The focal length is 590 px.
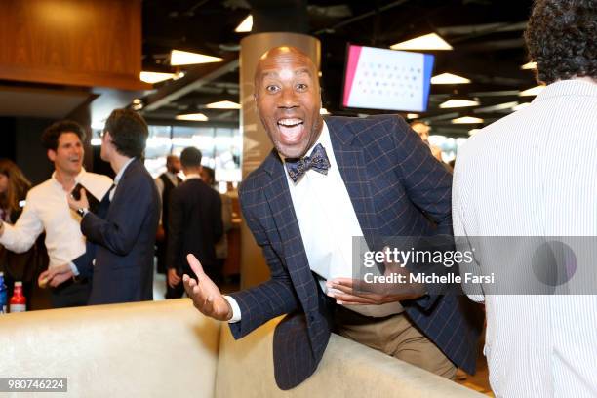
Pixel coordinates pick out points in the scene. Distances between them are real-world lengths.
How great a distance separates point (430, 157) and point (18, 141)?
5.04 m

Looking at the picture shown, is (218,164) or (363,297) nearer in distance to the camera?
(363,297)

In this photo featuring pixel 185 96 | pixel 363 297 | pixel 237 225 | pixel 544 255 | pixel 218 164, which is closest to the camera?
pixel 544 255

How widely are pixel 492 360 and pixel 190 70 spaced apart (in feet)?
35.4

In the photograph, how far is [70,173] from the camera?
3.33 m

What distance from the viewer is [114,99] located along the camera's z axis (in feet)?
16.5

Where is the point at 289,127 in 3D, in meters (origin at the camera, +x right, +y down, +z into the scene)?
(-0.03, -0.22, 1.80)

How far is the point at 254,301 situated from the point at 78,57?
3372 millimetres

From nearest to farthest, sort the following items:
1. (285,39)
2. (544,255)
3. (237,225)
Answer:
(544,255) < (285,39) < (237,225)

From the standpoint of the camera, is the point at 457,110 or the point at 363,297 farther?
the point at 457,110

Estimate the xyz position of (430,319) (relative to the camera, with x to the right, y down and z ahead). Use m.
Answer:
(0.40, 0.36, 1.80)

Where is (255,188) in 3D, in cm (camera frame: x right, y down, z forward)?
(-14, -3, 189)

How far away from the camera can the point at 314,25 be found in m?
9.09

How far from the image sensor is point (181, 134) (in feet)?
71.1

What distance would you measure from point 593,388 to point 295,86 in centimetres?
118

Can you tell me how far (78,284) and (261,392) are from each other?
1.62 m

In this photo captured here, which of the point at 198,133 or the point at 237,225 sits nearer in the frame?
the point at 237,225

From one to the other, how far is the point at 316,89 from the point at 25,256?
8.64 feet

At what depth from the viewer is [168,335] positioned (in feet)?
7.52

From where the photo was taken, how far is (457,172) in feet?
4.13

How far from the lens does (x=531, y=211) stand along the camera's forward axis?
107cm

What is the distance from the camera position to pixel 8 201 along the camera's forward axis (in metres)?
4.28

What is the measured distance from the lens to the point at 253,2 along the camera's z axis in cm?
523
